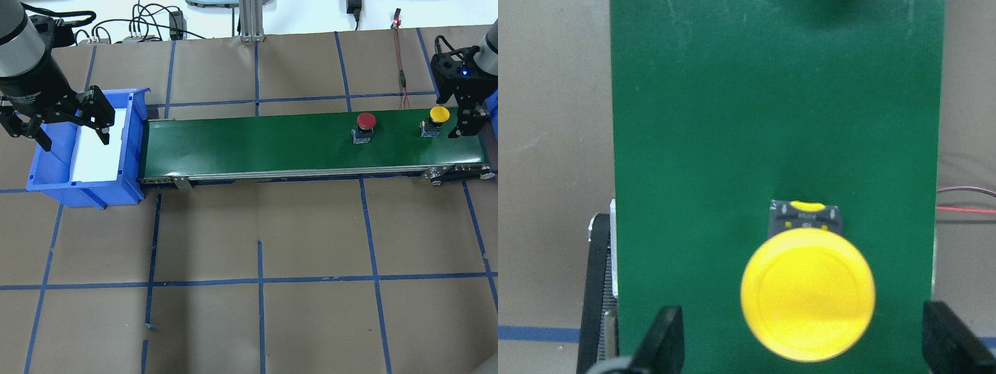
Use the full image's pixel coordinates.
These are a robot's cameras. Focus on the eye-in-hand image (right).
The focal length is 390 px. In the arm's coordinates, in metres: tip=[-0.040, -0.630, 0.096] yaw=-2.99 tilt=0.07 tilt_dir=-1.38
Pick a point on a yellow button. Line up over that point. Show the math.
Yellow button: at (808, 296)
Going straight down, the gripper lands at: (800, 312)
Gap right in the image ≈ 0.002 m
Gap up in the image ≈ 0.014 m
Image right, in the arm's axes = (cos(yaw), sin(yaw)) = (cos(-2.99), sin(-2.99)) = (-0.989, -0.151)
Image up, in the arm's axes = (-sin(yaw), cos(yaw)) = (0.151, -0.989)
Move = gap right × image right + gap up × image up = 0.002 × (-0.989, -0.151) + 0.014 × (0.151, -0.989) = (0.000, -0.014) m
Goal = tip + move = (-0.040, -0.630) + (0.000, -0.014) = (-0.040, -0.644) m
Length of the move = √(0.000² + (-0.014)²) = 0.014 m
Lined up before moving (within 0.02 m)? 0.014 < 0.02, so yes
